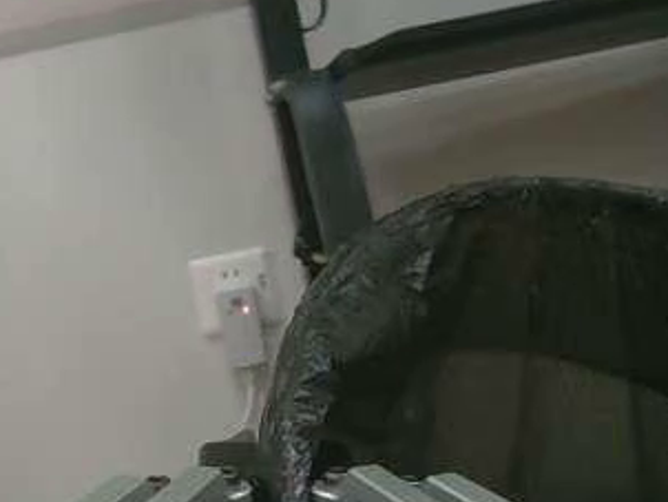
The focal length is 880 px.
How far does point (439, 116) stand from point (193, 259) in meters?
0.307

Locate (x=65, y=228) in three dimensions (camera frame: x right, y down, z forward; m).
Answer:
(-0.288, -0.023, 0.907)

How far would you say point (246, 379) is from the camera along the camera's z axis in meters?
0.943

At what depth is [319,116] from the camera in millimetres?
692

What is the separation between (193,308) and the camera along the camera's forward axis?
0.933 m

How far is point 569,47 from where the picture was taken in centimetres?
82.3

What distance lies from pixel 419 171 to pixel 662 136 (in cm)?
27.1

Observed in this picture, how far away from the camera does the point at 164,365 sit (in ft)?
3.058

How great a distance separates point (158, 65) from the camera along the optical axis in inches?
35.91

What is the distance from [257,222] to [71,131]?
221mm

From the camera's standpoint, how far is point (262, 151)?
93.4 centimetres

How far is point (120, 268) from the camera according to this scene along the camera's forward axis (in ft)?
3.015

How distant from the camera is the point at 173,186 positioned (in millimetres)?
922

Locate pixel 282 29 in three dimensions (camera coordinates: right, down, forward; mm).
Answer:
(-48, -199, 787)

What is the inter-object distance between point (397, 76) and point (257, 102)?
224 mm

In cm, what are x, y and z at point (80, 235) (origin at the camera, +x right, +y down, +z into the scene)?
(-27.2, -1.6, 91.0)
